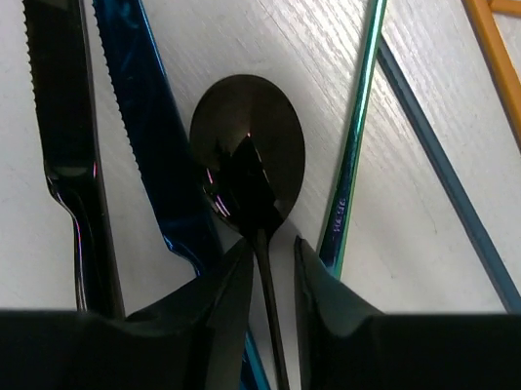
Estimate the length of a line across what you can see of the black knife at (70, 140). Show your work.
Actual size: about 2.0 cm
Opposite edges: (41, 145), (96, 137)
Apparent size = sqrt((96 - 41)^2 + (145 - 137)^2) = 56 px
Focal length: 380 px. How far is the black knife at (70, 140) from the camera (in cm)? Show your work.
Distance from the camera = focal length * actual size / apparent size = 380 * 2.0 / 56 = 13.6 cm
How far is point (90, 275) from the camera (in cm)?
15.0
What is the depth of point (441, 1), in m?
0.122
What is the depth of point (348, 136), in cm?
13.6
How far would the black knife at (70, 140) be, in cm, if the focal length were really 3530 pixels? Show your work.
Distance from the camera = focal length * actual size / apparent size = 3530 * 2.0 / 56 = 126.1 cm
